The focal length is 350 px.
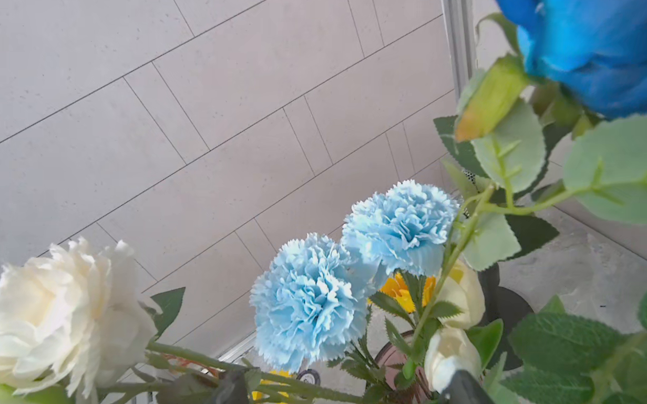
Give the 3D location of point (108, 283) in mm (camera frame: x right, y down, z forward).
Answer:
(-93, 32, 163)

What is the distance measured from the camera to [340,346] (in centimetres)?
17.9

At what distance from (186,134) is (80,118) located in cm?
11.9

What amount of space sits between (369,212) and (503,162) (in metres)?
0.100

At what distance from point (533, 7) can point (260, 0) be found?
44.3 centimetres

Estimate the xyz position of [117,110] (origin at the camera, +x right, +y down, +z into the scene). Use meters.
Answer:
(-0.256, -0.109, 0.457)

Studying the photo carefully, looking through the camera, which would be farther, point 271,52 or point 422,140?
point 422,140

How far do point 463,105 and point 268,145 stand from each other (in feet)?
1.550

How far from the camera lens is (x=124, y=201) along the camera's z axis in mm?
516

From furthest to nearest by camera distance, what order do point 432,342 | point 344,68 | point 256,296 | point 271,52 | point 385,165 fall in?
1. point 385,165
2. point 344,68
3. point 271,52
4. point 432,342
5. point 256,296

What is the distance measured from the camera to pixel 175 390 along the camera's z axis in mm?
199

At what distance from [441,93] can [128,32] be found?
49.1 centimetres

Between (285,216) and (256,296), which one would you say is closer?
(256,296)

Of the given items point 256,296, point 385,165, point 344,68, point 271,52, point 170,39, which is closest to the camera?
point 256,296

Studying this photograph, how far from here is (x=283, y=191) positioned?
60.4 cm

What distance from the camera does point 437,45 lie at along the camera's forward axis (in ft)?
1.895

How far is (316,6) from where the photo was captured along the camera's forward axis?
482mm

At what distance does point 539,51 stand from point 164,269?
0.607 m

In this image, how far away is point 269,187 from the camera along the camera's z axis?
591 mm

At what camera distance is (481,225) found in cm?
16.1

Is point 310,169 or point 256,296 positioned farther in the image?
point 310,169

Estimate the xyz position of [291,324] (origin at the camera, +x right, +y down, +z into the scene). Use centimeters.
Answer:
(-1.5, 5.6, 18.1)

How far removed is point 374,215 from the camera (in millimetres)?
199
